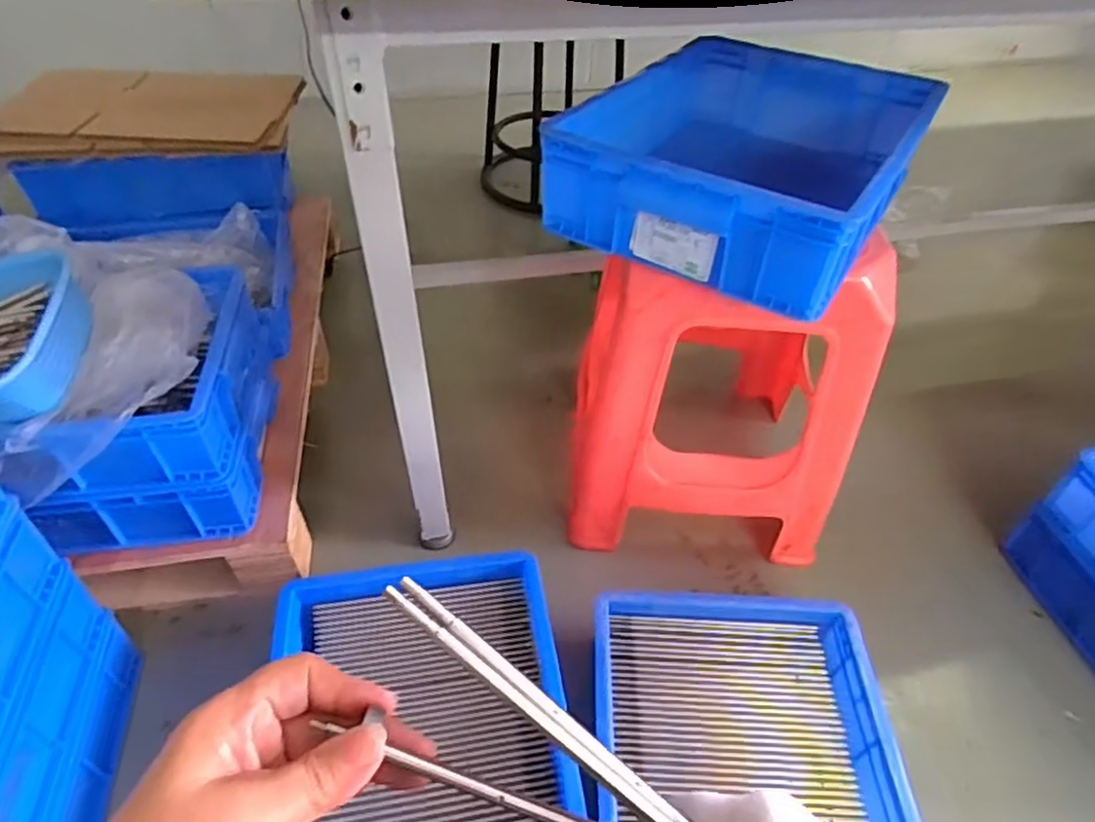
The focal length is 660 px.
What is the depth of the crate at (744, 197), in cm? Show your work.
Edges: (543, 121), (871, 235)
Physical size ≈ 37.6 cm
Size in pixels = √((871 − 543)² + (235 − 121)²) = 347 px
Distance = focal length × physical size ÷ size in pixels = 660 × 37.6 ÷ 347 = 71.5 cm
